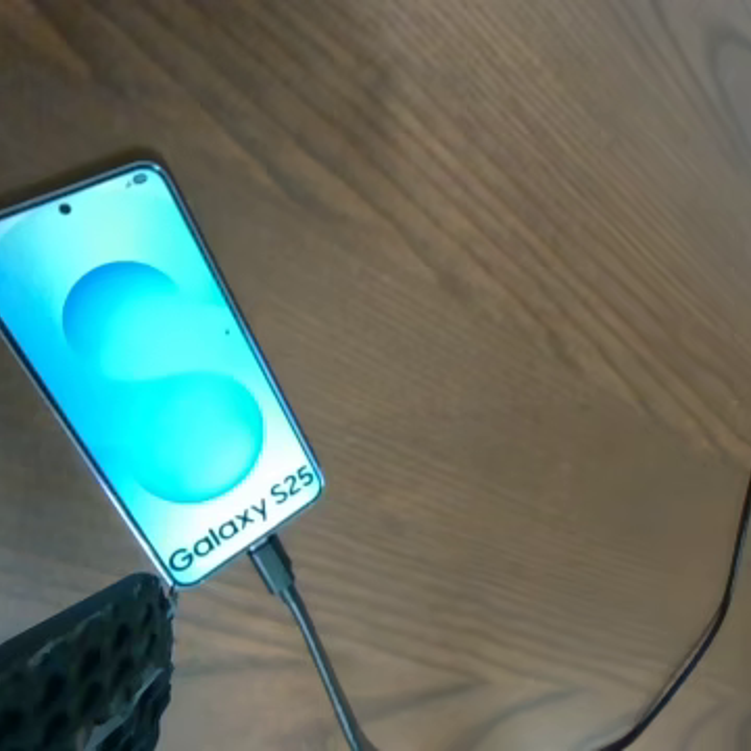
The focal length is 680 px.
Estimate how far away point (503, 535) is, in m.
0.37
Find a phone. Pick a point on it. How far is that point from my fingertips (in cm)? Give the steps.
Where the fingertips would meet: at (465, 617), depth ≈ 9.5 cm
Phone: at (84, 263), depth ≈ 22.3 cm
Ahead = object depth - fingertip depth = 22.3 - 9.5 = 12.8 cm
Right of the fingertips ≈ -12.7 cm
Down from the fingertips ≈ -7.1 cm
Straight-line distance = √(ahead² + right² + down²) = √(12.8² + (-12.7)² + (-7.1)²) = 19.4 cm
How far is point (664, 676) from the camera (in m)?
0.49
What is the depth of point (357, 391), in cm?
30.4
